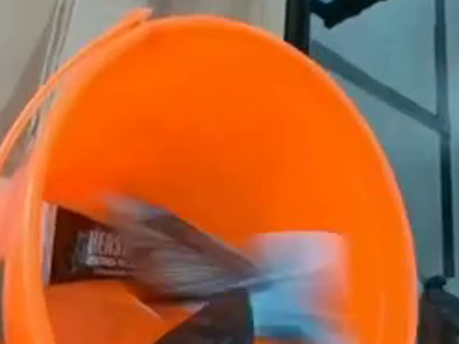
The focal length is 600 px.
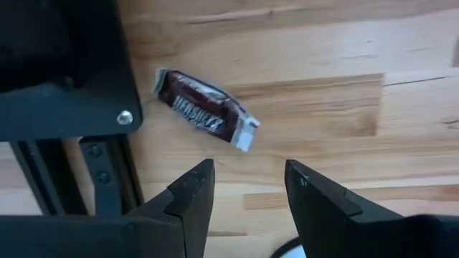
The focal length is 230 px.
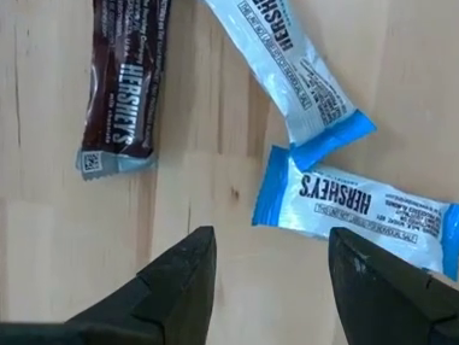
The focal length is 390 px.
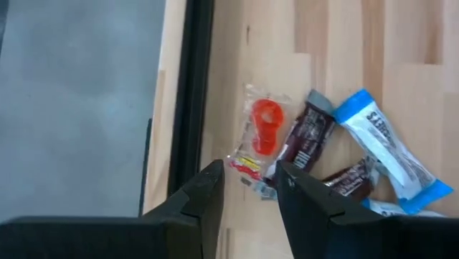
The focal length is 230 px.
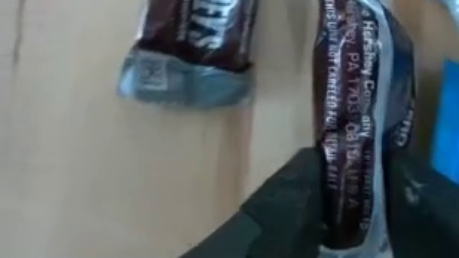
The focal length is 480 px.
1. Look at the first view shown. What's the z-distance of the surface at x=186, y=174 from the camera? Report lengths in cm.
Close to 24.9 cm.
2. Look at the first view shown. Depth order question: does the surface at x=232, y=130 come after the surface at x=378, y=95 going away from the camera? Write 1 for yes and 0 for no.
0
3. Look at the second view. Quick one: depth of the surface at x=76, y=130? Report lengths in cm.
I'd estimate 14.7 cm.
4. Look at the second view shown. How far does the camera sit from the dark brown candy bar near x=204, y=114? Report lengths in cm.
I'd estimate 15.1 cm.
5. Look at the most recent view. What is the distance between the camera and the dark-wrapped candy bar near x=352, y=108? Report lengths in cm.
The depth is 9.2 cm.
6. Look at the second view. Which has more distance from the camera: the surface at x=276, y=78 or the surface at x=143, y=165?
the surface at x=143, y=165
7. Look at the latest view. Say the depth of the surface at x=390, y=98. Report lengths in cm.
Approximately 9.6 cm.
